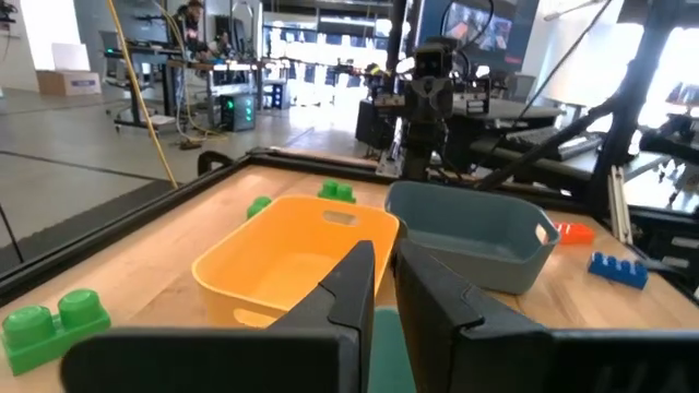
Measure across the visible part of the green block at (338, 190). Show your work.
True size: about 5.5 cm
Opposite edges: (322, 188), (352, 193)
Apparent size = sqrt((352 - 322)^2 + (193 - 188)^2) = 30 px
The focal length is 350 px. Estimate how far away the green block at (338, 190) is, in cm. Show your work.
Depth = focal length * true size / apparent size = 350 * 5.5 / 30 = 64.2 cm
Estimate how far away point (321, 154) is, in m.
0.884
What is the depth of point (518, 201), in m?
0.500
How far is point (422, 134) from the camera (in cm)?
70.8
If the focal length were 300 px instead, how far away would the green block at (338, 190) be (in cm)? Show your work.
Depth = focal length * true size / apparent size = 300 * 5.5 / 30 = 55.0 cm
